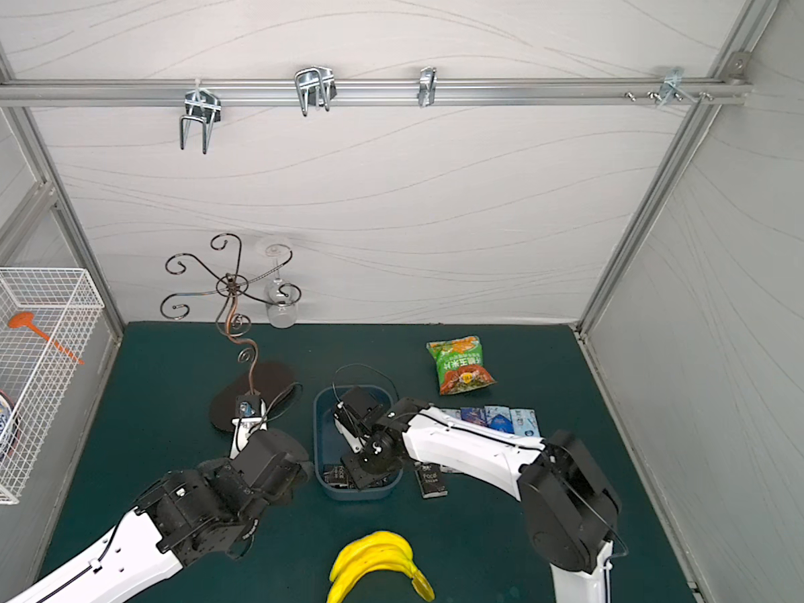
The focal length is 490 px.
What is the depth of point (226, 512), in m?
0.488
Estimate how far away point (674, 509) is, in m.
0.979
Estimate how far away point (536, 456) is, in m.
0.538
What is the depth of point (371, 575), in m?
0.837
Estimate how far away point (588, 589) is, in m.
0.569
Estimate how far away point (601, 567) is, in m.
0.562
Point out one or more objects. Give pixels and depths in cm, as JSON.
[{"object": "teal plastic storage box", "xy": [330, 445], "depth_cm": 101.2}, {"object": "black Face tissue pack", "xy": [431, 485], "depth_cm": 94.4}, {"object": "white blue tissue pack", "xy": [524, 421], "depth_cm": 102.6}, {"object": "yellow banana bunch", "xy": [388, 551], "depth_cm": 82.2}, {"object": "green snack bag", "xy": [460, 365], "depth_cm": 109.7}]
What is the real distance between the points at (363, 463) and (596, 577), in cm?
35.9
